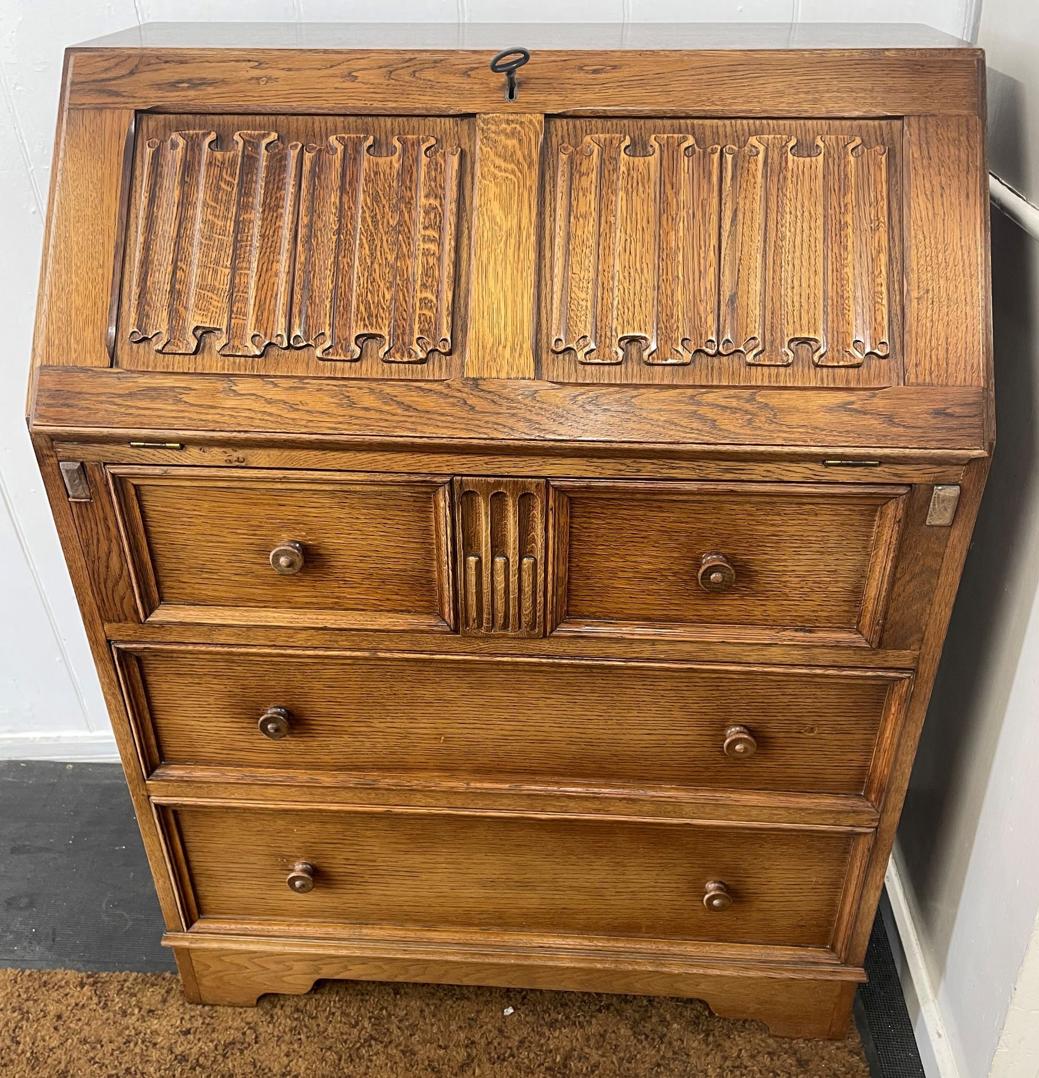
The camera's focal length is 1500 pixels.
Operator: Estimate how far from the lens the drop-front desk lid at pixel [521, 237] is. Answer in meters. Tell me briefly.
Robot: About 1.23 metres from the camera.
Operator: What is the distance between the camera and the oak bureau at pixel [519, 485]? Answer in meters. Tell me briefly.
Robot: Approximately 1.24 metres.
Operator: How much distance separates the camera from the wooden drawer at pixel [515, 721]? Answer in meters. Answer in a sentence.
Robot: The camera is 1.37 metres from the wooden drawer at pixel [515, 721].
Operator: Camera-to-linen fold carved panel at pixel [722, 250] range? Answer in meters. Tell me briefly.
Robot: 1.23 metres or so.
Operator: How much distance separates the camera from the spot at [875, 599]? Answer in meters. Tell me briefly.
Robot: Depth: 1.26 metres.
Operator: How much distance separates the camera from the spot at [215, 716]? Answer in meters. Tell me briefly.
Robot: About 1.39 metres from the camera.
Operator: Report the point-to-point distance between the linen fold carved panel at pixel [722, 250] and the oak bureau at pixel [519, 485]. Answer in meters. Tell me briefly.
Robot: 0.26 metres or so.
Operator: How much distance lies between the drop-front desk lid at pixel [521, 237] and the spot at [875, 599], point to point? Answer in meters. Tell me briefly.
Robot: 0.42 metres or so.
